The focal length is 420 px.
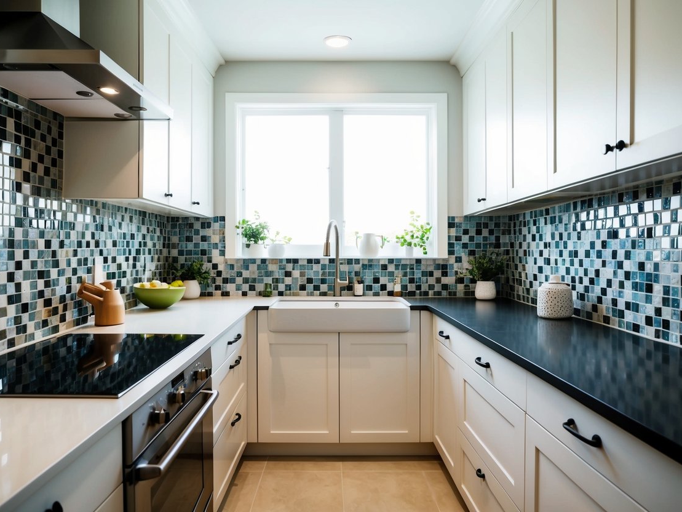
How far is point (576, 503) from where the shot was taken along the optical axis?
3.41 feet

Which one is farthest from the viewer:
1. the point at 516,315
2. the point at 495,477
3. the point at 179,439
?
the point at 516,315

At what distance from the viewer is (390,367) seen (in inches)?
94.6

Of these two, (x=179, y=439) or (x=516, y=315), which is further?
(x=516, y=315)

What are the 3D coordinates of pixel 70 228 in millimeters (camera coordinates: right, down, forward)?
(-1160, -117, 1799)

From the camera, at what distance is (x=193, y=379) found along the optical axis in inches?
55.8

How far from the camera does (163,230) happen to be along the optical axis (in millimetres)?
2832

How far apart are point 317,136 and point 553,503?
2543 mm

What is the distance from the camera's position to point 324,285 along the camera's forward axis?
2891 millimetres

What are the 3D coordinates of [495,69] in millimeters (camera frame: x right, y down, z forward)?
(817, -984, 2238)

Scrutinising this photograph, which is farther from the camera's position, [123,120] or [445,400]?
[445,400]

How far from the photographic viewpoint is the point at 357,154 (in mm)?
3048

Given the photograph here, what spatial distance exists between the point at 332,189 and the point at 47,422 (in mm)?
2370

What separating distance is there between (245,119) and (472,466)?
2.57 metres

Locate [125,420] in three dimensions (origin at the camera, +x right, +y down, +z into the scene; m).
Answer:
(-0.50, 0.38, 0.96)

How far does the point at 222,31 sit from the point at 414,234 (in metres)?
1.75

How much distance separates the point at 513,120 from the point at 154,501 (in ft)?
6.71

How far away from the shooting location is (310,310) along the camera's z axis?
235 centimetres

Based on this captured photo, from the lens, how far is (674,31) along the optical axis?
1056 millimetres

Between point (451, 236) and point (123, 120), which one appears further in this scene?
point (451, 236)

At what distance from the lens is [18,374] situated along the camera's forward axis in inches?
45.4

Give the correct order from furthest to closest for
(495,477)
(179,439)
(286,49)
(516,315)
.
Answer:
(286,49), (516,315), (495,477), (179,439)

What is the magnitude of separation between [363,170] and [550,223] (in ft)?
4.26
